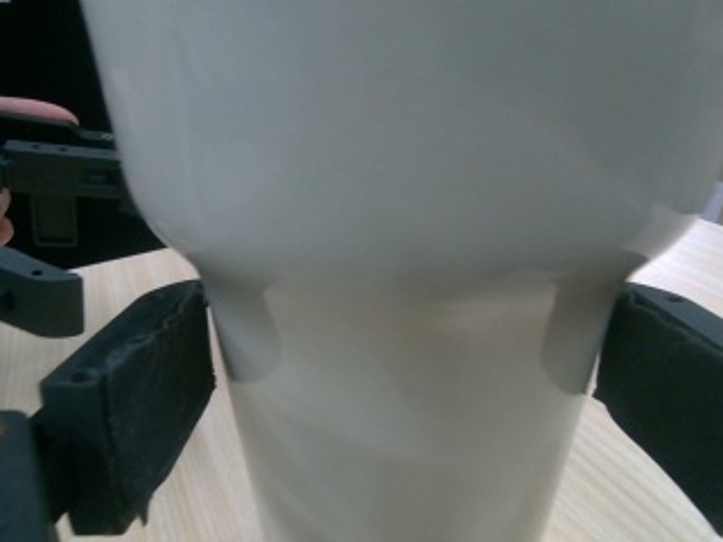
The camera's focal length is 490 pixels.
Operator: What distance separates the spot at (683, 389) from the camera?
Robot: About 7.6 centimeters from the camera.
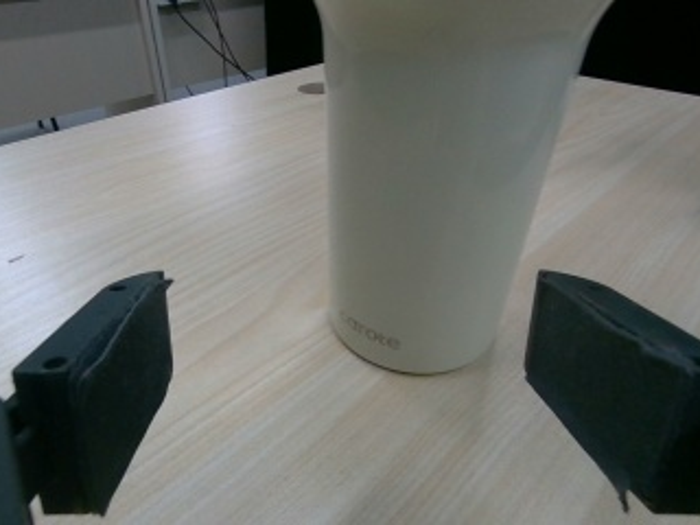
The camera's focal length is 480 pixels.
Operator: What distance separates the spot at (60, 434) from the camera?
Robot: About 6.3 centimeters from the camera.
